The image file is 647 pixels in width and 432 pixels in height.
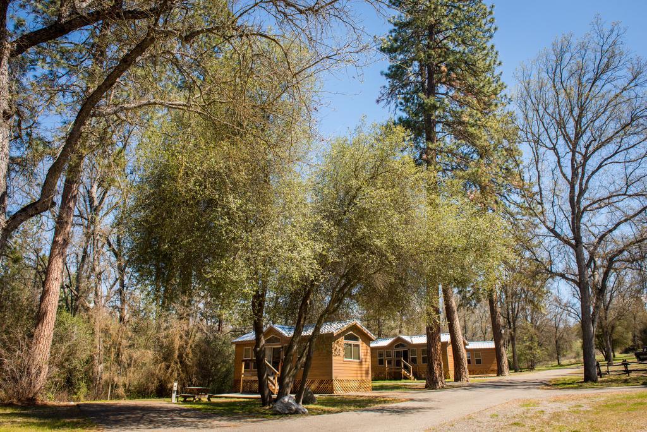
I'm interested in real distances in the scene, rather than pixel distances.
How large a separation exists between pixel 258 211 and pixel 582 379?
1984 centimetres

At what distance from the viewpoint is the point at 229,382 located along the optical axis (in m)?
28.6

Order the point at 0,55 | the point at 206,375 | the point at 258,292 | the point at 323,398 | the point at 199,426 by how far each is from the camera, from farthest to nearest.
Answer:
1. the point at 206,375
2. the point at 323,398
3. the point at 258,292
4. the point at 199,426
5. the point at 0,55

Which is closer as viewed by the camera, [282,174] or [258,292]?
[282,174]

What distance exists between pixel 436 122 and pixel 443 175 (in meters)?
2.89

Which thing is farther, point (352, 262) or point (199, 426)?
point (352, 262)

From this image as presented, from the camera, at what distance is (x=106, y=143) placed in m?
8.38

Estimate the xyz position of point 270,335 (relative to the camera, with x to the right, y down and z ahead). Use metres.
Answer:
(-3.22, 7.23, 25.41)

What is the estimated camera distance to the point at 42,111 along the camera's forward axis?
8.20 m

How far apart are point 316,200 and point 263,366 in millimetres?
6082

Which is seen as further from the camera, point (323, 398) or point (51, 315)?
point (323, 398)

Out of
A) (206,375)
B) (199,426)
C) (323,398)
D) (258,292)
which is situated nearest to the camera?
(199,426)

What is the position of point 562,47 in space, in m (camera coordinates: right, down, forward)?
(11.19, -7.93, 19.75)

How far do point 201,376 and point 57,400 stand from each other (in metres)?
10.2

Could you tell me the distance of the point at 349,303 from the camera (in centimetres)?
1527

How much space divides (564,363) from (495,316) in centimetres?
4098

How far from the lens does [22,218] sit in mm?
6738

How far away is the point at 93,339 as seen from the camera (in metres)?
21.0

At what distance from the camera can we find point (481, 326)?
208ft

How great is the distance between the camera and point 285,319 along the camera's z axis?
582 inches

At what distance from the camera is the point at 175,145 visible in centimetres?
1059

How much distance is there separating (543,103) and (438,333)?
480 inches

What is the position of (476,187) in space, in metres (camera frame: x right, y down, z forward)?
(7.08, -1.31, 19.55)
